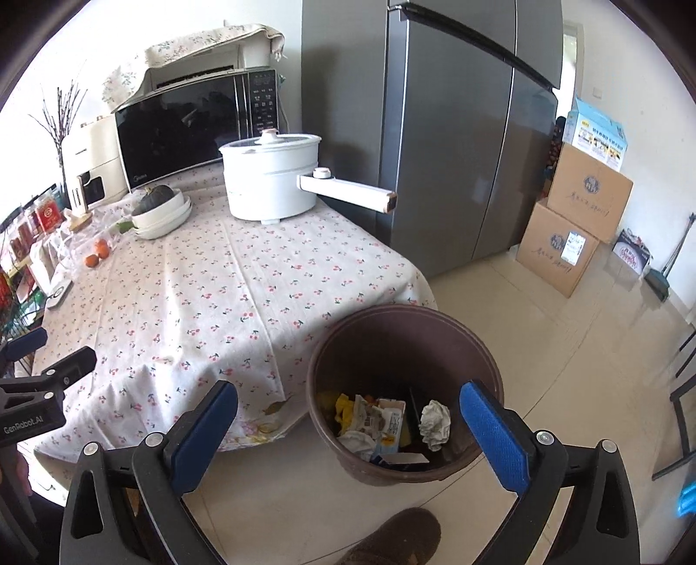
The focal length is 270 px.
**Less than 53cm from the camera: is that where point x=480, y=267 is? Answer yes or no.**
No

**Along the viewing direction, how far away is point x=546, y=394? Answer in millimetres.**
Depth: 581mm.

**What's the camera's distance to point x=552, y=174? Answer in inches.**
I'd say 32.4in.

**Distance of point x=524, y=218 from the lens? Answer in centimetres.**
It's 98.7cm away.

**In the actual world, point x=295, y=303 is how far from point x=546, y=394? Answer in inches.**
Roughly 28.2in in a straight line.

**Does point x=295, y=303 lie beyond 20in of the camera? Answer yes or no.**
No

